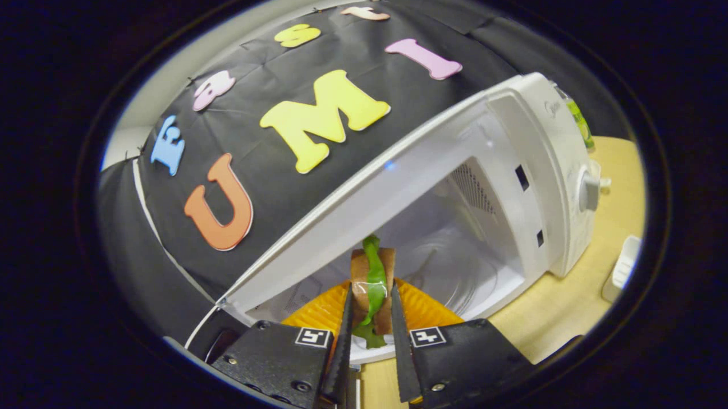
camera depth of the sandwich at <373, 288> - 11.1 cm.
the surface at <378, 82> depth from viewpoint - 47.7 cm.
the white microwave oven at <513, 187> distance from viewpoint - 10.4 cm.
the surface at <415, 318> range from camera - 7.8 cm.
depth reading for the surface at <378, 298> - 10.6 cm.
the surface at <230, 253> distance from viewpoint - 44.4 cm.
